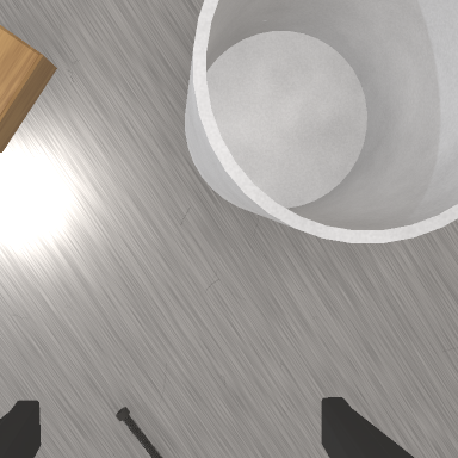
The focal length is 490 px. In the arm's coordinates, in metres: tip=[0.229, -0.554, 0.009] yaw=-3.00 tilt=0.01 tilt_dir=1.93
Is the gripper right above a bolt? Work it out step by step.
Bolt: pixel (137, 432)
Where the gripper would land: (178, 327)
Offset right in the picture ≈ -0.019 m
Offset up in the picture ≈ -0.047 m
Picture right, in the arm's axes = (cos(yaw), sin(yaw)) = (cos(-3.00), sin(-3.00)) = (-0.990, -0.141)
Picture up, in the arm's axes = (-sin(yaw), cos(yaw)) = (0.141, -0.990)
Move = offset right × picture right + offset up × picture up = -0.019 × (-0.990, -0.141) + (-0.047) × (0.141, -0.990) = (0.012, 0.049) m
Goal = tip + move = (0.229, -0.554) + (0.012, 0.049) = (0.241, -0.505) m
Distance to move = √(0.012² + 0.049²) = 0.050 m
Lined up (within 0.02 m)? 0.050 ≥ 0.02, so no
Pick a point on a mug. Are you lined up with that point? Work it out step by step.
Mug: pixel (340, 112)
Where the gripper would land: (178, 327)
Offset right in the picture ≈ 0.070 m
Offset up in the picture ≈ 0.093 m
Picture right, in the arm's axes = (cos(yaw), sin(yaw)) = (cos(-3.00), sin(-3.00)) = (-0.990, -0.141)
Picture up, in the arm's axes = (-sin(yaw), cos(yaw)) = (0.141, -0.990)
Move = offset right × picture right + offset up × picture up = 0.070 × (-0.990, -0.141) + 0.093 × (0.141, -0.990) = (-0.056, -0.102) m
Goal = tip + move = (0.229, -0.554) + (-0.056, -0.102) = (0.173, -0.656) m
Distance to move = √((-0.056)² + (-0.102)²) = 0.116 m
Lined up (within 0.02 m)? 0.116 ≥ 0.02, so no
